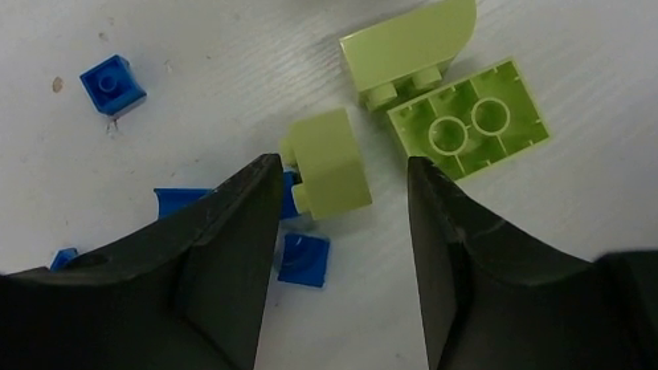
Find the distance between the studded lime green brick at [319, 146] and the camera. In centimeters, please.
It's roughly 16.3 centimeters from the lens.
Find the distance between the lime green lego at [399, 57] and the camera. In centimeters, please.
It's roughly 16.7 centimeters from the lens.
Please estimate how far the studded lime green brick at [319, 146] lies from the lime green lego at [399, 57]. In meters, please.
I'd say 0.038 meters.
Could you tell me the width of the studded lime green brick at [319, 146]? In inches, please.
Approximately 0.8 inches.
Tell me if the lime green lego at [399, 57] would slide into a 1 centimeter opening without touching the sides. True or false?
False.
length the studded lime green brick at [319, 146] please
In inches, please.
Roughly 1.2 inches.
